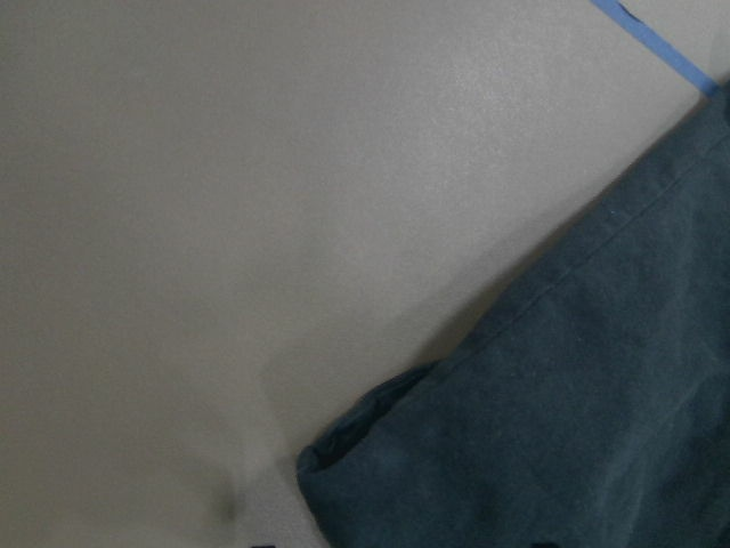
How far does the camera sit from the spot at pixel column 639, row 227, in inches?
Approximately 8.5 in.

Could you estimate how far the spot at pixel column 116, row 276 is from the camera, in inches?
Approximately 6.2 in.

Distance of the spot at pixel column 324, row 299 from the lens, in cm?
Approximately 18.0 cm.

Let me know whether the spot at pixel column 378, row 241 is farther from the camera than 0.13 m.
Yes.

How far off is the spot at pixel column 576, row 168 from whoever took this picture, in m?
Approximately 0.225 m.

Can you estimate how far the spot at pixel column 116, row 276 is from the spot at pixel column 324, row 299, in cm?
Approximately 6.4 cm.

